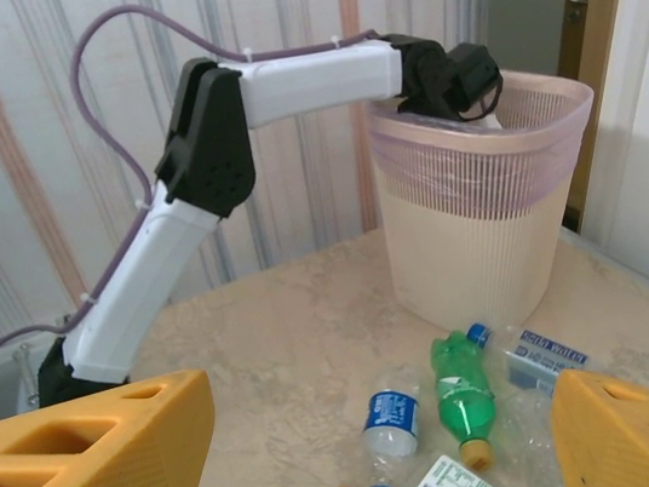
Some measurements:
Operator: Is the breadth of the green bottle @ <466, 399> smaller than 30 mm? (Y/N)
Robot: N.
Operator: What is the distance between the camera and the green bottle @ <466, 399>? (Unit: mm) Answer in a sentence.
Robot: I'd estimate 499 mm.
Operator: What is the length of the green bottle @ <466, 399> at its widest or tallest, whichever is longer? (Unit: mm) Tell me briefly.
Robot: Best guess, 162 mm.
